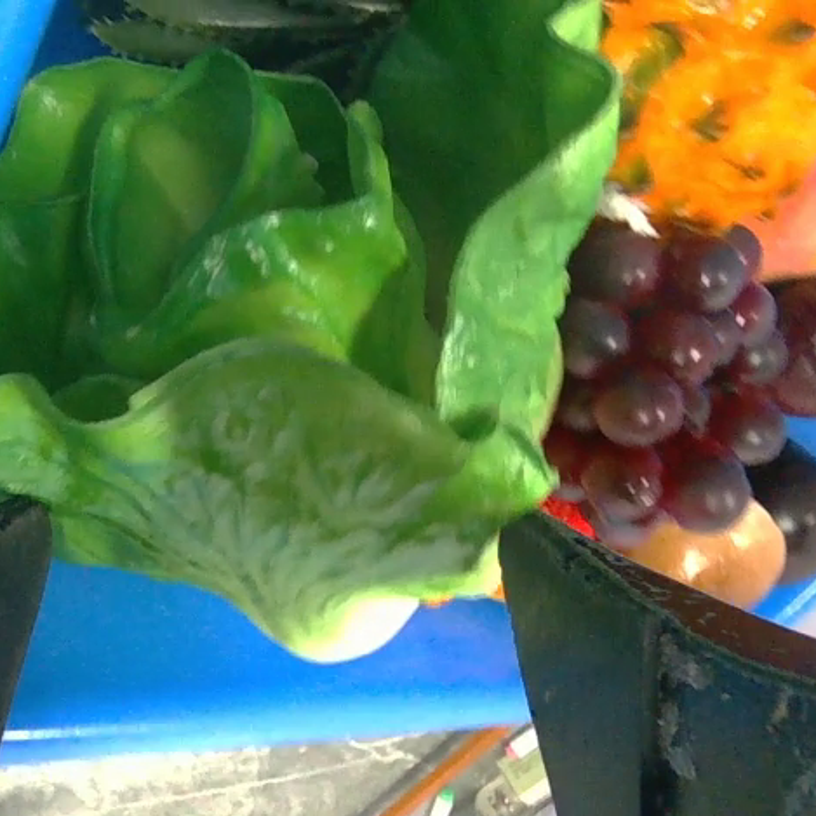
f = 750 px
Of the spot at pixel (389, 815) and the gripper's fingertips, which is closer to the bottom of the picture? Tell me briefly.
The spot at pixel (389, 815) is nearer the bottom of the picture than the gripper's fingertips.
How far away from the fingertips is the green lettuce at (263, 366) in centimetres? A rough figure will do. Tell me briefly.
About 5 cm.
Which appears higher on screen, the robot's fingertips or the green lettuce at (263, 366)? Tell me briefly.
In the image, the green lettuce at (263, 366) appears higher than the robot's fingertips.
